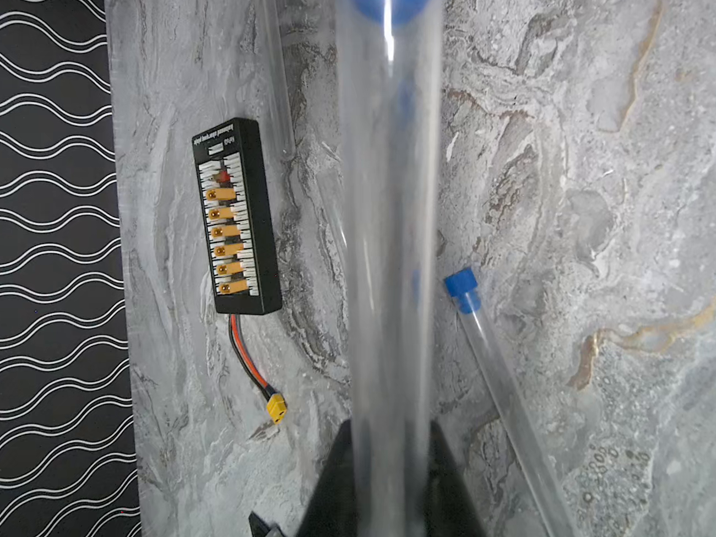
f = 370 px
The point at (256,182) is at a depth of 0.294 meters.
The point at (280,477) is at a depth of 0.347 meters.
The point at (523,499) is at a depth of 0.199 meters.
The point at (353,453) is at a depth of 0.073 meters.
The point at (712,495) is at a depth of 0.144 meters.
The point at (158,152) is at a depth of 0.410 meters.
